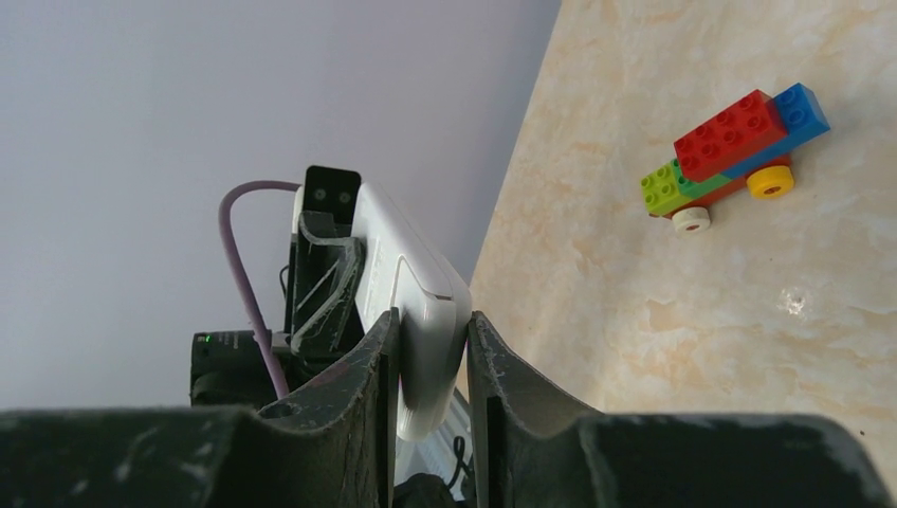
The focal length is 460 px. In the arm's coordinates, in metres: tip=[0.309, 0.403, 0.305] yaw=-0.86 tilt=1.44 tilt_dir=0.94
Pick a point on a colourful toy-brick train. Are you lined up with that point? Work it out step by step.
Colourful toy-brick train: at (733, 153)
Where the gripper would land if lowered straight down: (845, 391)
Offset right in the image ≈ 0.009 m (measured parallel to the ground, though from here the point appears left of the landing spot)
Offset up in the image ≈ 0.150 m
Image right, in the arm's axes = (cos(yaw), sin(yaw)) = (cos(-0.86), sin(-0.86)) = (0.652, -0.758)
Image up, in the arm's axes = (-sin(yaw), cos(yaw)) = (0.758, 0.652)
Move = offset right × image right + offset up × image up = 0.009 × (0.652, -0.758) + 0.150 × (0.758, 0.652) = (0.120, 0.091) m
Goal = tip + move = (0.309, 0.403) + (0.120, 0.091) = (0.429, 0.494) m
Distance to move = √(0.120² + 0.091²) = 0.151 m
Lined up (within 0.02 m)? 0.151 ≥ 0.02, so no
